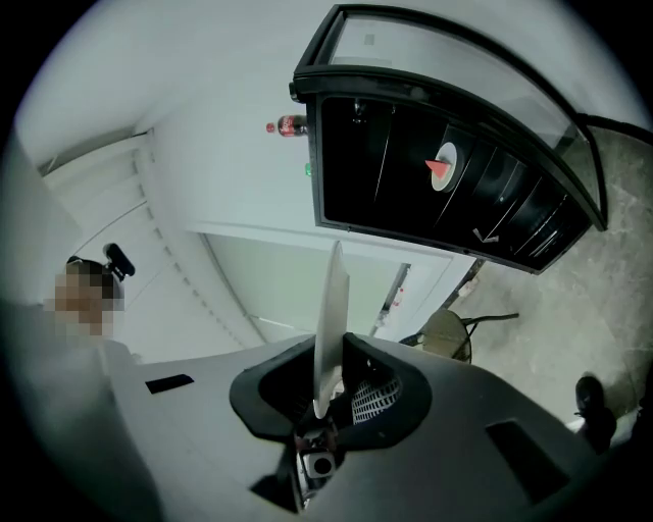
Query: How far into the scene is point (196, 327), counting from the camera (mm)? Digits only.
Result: 1660
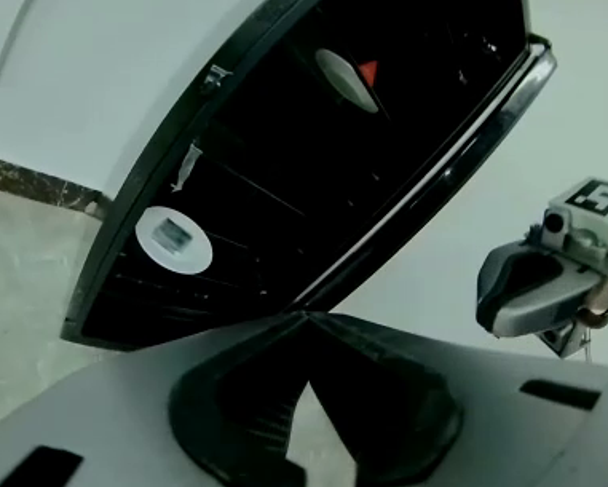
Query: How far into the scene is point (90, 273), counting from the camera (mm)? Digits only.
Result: 261
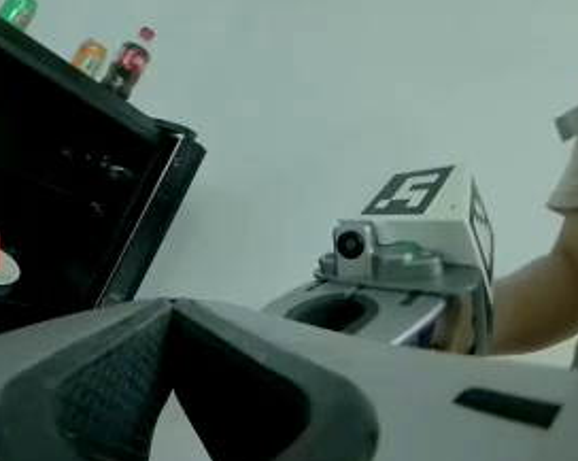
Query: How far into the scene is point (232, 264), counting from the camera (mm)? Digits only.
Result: 848
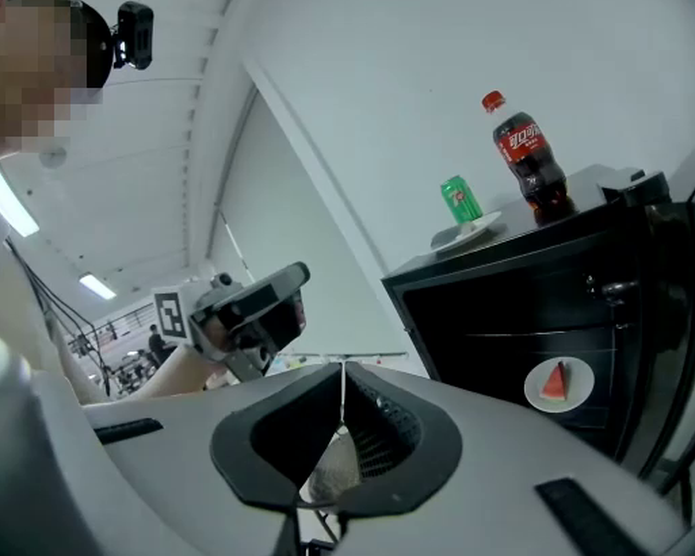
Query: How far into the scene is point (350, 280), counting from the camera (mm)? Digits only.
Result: 1183
